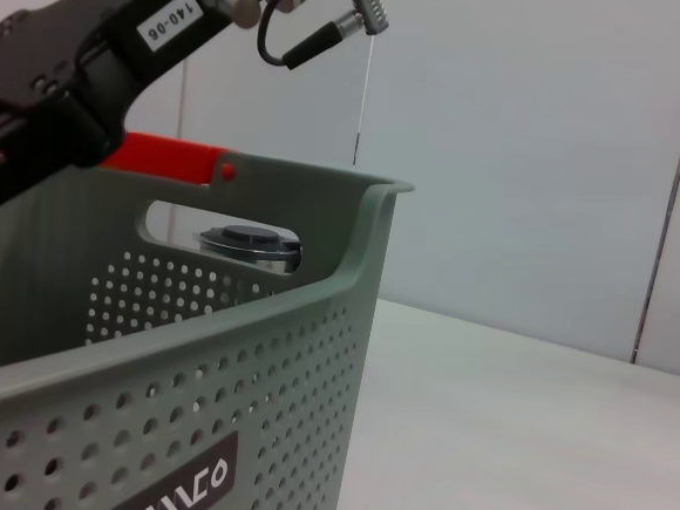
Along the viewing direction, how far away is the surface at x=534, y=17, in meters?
0.848 meters.
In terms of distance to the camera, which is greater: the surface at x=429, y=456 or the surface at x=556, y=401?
The surface at x=556, y=401.
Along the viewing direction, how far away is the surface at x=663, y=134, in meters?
0.799 meters.
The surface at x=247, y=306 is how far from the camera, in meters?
0.216 meters.
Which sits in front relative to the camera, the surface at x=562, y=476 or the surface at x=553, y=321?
The surface at x=562, y=476.
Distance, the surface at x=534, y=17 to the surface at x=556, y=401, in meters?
0.458 meters.
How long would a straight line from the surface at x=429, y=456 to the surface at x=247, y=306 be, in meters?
0.323 meters.
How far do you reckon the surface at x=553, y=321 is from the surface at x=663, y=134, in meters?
0.245 meters.
